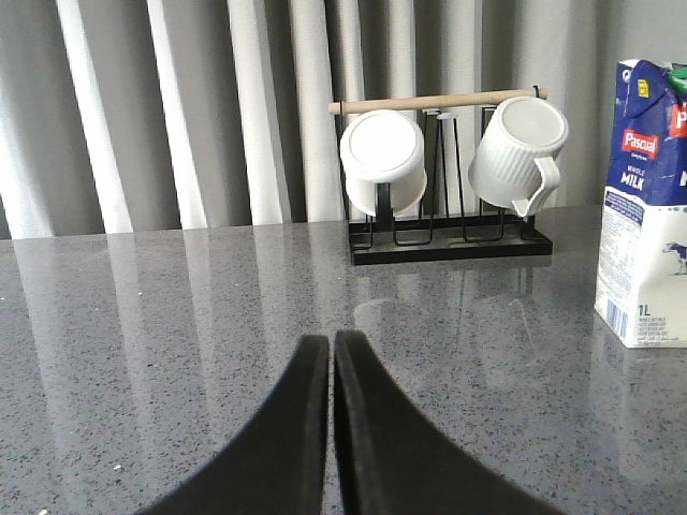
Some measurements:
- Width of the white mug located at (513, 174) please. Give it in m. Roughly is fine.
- ~0.08 metres
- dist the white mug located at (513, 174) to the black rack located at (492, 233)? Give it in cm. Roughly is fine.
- ~12 centimetres
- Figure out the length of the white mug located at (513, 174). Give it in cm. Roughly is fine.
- ~12 centimetres
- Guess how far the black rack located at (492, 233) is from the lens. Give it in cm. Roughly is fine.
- ~66 centimetres
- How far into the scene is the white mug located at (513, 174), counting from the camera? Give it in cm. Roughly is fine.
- ~55 centimetres
